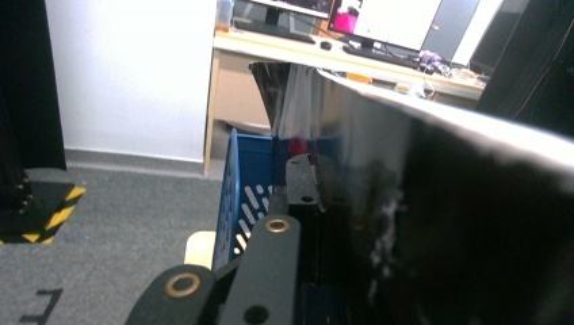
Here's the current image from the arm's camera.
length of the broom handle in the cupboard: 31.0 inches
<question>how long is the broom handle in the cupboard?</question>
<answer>31.0 inches</answer>
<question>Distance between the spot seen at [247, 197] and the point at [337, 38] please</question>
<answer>Around 177.2 cm.</answer>
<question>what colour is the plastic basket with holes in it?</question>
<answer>dark blue</answer>
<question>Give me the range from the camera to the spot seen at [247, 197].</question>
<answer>About 25.9 cm from the camera.</answer>
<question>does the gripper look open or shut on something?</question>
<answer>it looks closed on the edge of a shiny black object.</answer>
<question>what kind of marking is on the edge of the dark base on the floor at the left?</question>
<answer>yellow and black diagonal stripes</answer>
